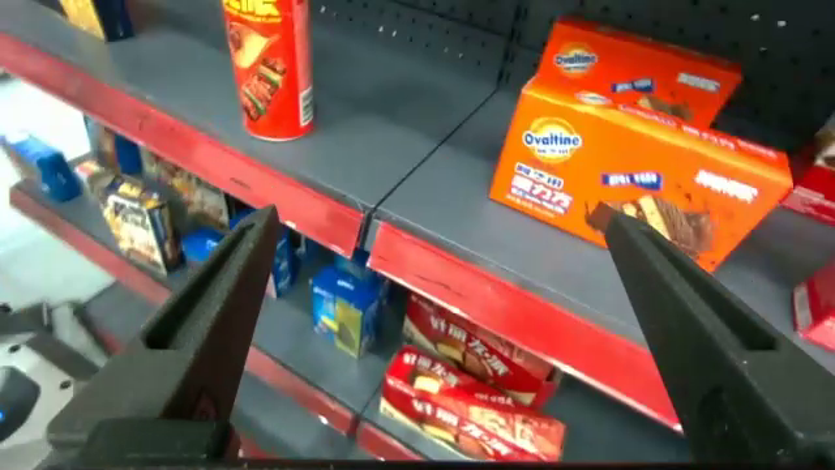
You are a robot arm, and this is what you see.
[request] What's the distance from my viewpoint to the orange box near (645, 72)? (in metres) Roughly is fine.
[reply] Roughly 0.42 metres.
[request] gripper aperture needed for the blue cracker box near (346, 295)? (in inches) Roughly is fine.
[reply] 4 inches, roughly.
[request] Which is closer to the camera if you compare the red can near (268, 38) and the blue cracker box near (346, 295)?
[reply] It looks like the red can is nearer.
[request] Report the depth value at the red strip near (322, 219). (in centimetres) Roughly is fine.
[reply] Roughly 37 centimetres from the viewpoint.
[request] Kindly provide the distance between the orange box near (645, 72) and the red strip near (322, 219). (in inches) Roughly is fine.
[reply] Roughly 13 inches.
